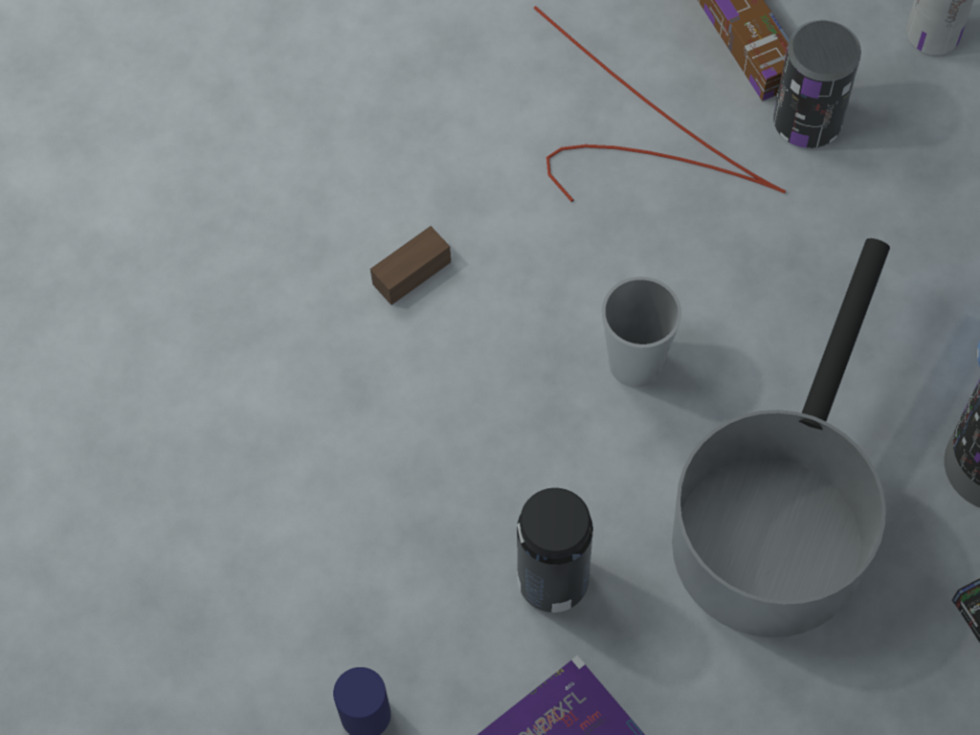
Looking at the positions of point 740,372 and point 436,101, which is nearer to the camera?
point 740,372

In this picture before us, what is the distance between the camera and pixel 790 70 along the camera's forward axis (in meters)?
1.746

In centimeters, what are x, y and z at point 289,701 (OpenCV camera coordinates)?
(-16.7, 27.9, 161.2)

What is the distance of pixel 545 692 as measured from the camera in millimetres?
1601

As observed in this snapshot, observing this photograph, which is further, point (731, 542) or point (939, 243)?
point (939, 243)

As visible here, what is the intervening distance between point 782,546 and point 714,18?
54.5 cm

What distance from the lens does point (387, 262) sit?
5.759 ft

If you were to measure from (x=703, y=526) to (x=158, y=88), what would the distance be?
0.683 m

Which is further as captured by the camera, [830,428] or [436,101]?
[436,101]

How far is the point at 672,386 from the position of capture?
173.1cm

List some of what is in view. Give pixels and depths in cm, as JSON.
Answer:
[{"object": "pot", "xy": [784, 500], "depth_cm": 167.8}, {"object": "cup", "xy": [639, 322], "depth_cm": 172.1}]

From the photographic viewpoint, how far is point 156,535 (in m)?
1.678

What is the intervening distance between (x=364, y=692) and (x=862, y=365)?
1.778 feet

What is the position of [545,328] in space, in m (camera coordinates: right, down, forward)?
(0.051, -0.035, 1.758)

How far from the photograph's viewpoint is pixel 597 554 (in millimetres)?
1664

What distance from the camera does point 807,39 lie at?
1.742 meters

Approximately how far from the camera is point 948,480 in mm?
1687

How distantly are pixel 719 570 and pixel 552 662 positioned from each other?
16.3 cm
